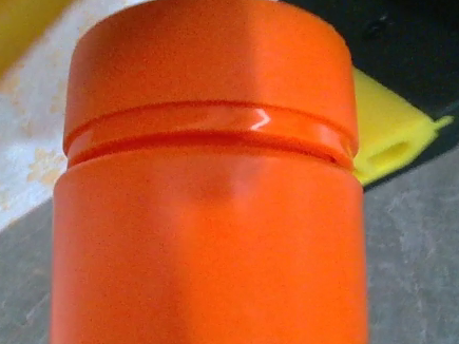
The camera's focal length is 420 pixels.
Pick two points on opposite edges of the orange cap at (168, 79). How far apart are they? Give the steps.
Physical size ≈ 4.3 cm
Endpoints: (69, 78), (352, 81)
Size in the image = √((352 − 69)² + (81 − 78)²) = 283 px
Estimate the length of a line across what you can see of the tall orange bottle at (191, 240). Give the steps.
Physical size ≈ 4.5 cm
Endpoints: (54, 240), (363, 240)
Size in the image = 363 − 54 = 309 px
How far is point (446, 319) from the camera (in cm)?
31.0
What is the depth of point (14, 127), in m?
0.50
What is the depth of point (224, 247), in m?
0.05
